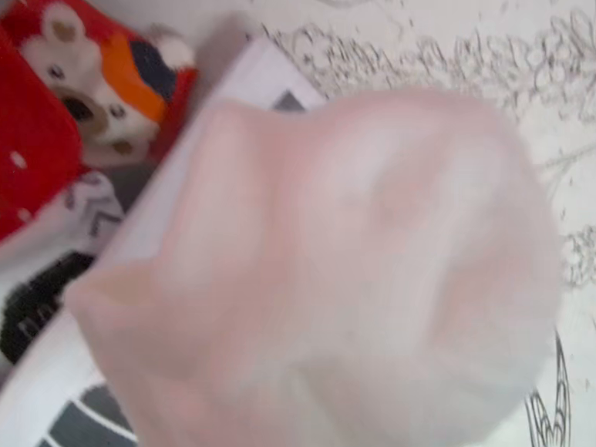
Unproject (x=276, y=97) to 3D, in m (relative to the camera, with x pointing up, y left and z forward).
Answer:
(0.045, 0.009, 0.196)

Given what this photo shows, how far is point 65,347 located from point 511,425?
0.654ft

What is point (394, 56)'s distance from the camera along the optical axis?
8.87 inches

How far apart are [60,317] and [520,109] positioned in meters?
0.20

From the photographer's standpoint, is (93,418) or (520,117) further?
(520,117)

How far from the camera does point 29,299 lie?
0.18 m

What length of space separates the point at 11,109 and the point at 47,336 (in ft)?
0.25

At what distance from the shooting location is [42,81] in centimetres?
19.0

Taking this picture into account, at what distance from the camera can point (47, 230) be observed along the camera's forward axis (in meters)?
0.17

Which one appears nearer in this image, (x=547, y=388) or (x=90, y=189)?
(x=90, y=189)

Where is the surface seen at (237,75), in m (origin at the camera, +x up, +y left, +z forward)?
(0.051, 0.023, 0.189)

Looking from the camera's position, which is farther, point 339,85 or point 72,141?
point 339,85

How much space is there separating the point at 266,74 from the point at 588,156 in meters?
0.15

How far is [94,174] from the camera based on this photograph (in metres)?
0.18

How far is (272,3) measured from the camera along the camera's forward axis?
0.703 feet

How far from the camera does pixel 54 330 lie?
16.3cm

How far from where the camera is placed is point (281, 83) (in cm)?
19.5

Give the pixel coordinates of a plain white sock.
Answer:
[347,276]
